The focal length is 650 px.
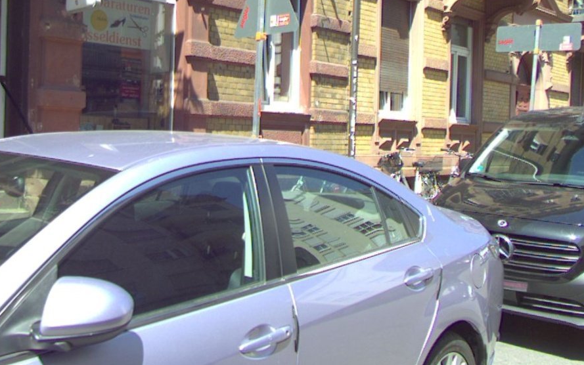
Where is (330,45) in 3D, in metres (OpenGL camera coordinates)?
(0.56, 2.04, -10.29)

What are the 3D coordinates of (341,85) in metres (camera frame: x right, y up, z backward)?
(0.73, 1.45, -10.35)

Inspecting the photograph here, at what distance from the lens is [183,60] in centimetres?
775

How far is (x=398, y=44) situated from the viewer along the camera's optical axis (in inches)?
474

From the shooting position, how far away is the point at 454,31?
14.6 metres

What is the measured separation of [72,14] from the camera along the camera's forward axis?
291 inches

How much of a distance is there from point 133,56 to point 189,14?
0.89m

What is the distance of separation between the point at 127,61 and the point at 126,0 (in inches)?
32.1

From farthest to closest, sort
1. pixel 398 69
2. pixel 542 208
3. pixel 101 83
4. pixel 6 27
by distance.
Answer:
pixel 398 69 → pixel 101 83 → pixel 6 27 → pixel 542 208

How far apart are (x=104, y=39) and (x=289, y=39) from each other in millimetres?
3067

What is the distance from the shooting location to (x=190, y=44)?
306 inches

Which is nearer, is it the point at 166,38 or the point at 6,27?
the point at 6,27

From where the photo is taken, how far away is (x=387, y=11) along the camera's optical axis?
38.5 feet

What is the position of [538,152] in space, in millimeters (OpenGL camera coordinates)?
(2359, 300, -7037)

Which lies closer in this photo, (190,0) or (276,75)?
(190,0)

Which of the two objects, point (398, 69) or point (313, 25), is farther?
point (398, 69)

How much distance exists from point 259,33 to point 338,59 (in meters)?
1.59

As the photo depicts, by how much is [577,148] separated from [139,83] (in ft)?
15.5

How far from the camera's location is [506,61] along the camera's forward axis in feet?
49.5

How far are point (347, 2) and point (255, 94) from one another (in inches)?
83.7

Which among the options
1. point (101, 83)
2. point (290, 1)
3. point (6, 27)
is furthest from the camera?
point (290, 1)

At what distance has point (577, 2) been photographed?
690 inches

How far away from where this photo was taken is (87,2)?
755 cm
